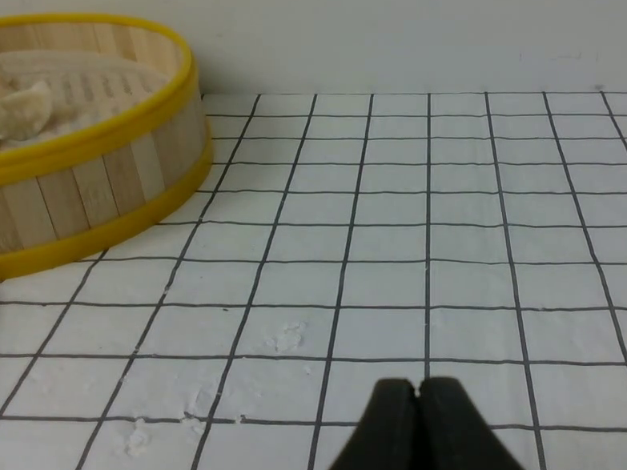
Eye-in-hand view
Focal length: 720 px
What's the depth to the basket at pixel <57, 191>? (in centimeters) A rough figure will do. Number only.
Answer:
41
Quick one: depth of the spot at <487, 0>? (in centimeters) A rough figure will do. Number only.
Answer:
54
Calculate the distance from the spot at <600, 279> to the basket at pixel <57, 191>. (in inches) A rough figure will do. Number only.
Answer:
12
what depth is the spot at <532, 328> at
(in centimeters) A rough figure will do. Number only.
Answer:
35
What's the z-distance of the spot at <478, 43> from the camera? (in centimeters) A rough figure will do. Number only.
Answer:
57
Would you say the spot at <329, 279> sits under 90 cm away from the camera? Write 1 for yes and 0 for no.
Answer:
1
